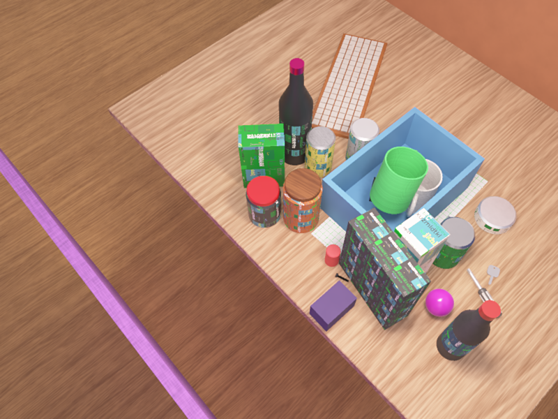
* **Euclidean distance the bottle at (296, 114) to the can at (495, 215):** 50.1 cm
* **distance camera to pixel (289, 206):** 106.3 cm
* **the bottle at (296, 114) observed depth:** 108.4 cm
* **the can at (495, 215) observed depth:** 113.3 cm
* **pixel (143, 40) depth estimate:** 262.8 cm
* **the ball at (439, 302) depth estimate:** 101.4 cm
* **camera range to the mug at (395, 186):** 100.1 cm
* **pixel (308, 130) depth from viewpoint:** 115.1 cm
